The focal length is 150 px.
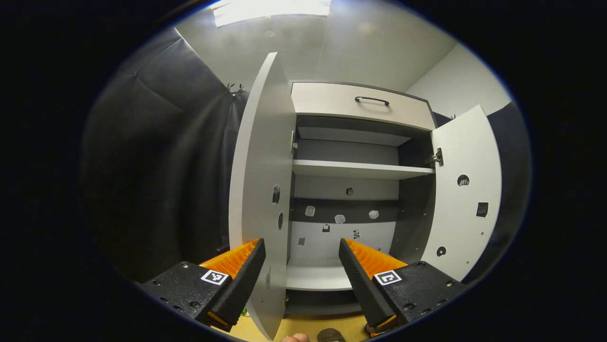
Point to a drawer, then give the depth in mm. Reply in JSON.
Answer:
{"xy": [360, 105], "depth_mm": 388}

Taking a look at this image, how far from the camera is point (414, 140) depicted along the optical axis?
1.580 feet

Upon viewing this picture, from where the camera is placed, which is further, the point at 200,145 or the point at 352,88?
the point at 200,145

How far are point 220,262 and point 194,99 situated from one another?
0.753m

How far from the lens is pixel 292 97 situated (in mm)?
407

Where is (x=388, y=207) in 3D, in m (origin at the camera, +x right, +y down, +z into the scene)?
(0.395, 0.184, 0.611)

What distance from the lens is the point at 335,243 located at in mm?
629

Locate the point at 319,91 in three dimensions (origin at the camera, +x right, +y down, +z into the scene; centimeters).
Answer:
(5.0, -28.3, 40.5)

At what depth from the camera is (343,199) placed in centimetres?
63.1

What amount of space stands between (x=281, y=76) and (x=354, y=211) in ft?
2.041

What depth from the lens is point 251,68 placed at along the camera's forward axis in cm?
103.1

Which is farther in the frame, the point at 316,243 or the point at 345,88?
the point at 316,243

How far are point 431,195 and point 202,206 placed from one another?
0.877 m

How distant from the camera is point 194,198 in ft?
1.636

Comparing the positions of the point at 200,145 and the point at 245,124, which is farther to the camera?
the point at 200,145

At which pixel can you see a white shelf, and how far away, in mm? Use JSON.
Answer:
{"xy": [351, 169], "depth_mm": 419}

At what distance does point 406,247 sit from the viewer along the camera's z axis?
45.3cm

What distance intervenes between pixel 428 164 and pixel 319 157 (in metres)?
0.456

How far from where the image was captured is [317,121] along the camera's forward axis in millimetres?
436
